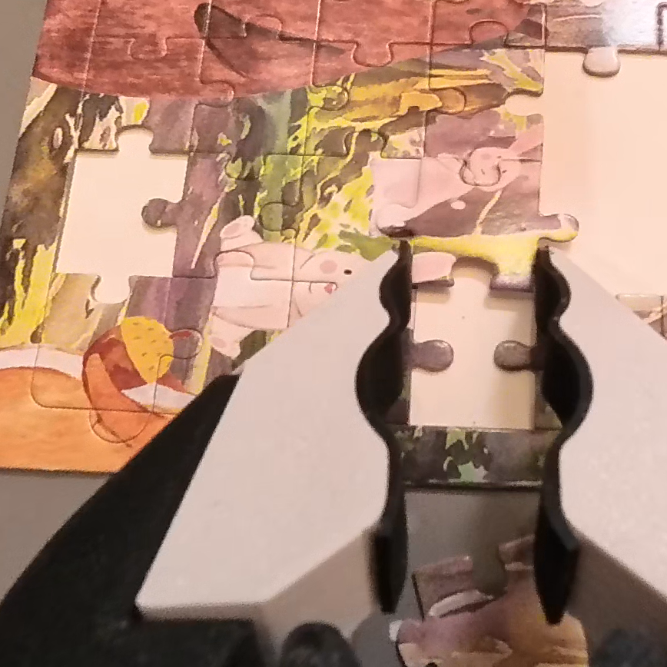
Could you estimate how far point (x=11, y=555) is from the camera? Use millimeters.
around 172 mm
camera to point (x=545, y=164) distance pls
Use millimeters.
around 154 mm
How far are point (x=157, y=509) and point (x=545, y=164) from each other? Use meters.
around 0.125 m
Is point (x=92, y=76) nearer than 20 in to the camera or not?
yes
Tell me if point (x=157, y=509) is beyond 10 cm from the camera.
no
